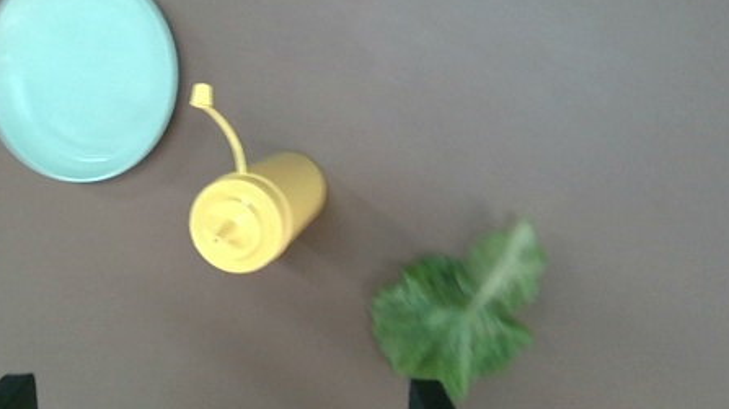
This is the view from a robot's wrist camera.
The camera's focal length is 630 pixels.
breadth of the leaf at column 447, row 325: 5.4 inches.
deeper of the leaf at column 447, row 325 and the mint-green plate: The mint-green plate.
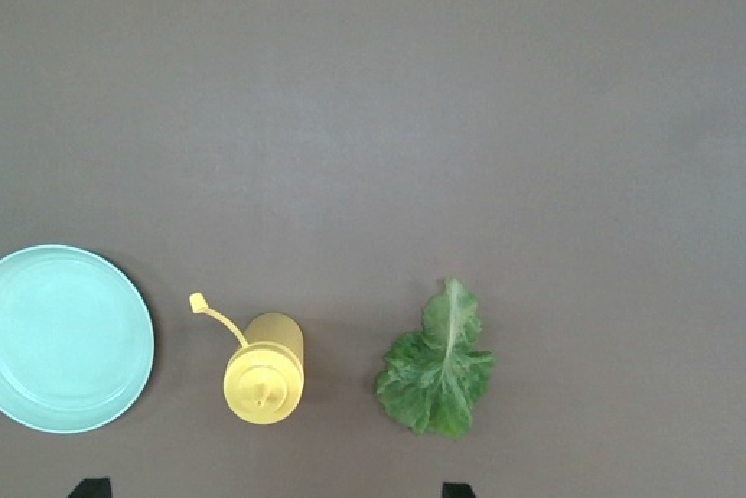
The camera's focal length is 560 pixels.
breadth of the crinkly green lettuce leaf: 4.1 inches.
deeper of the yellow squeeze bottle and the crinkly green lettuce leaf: The crinkly green lettuce leaf.
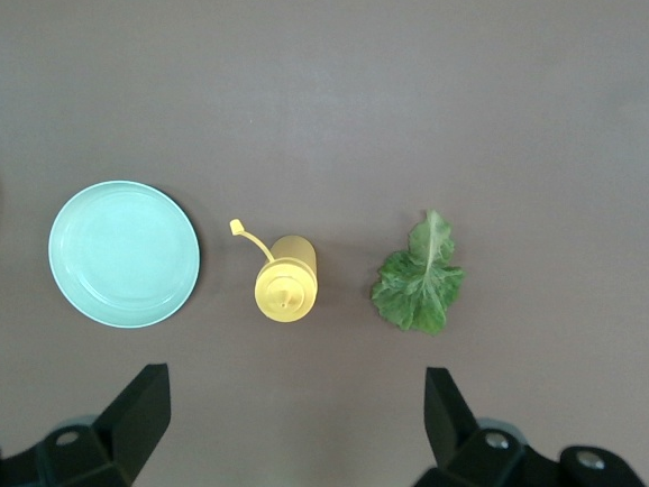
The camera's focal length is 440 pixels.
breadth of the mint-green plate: 7.8 inches.
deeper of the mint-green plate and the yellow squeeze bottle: The mint-green plate.
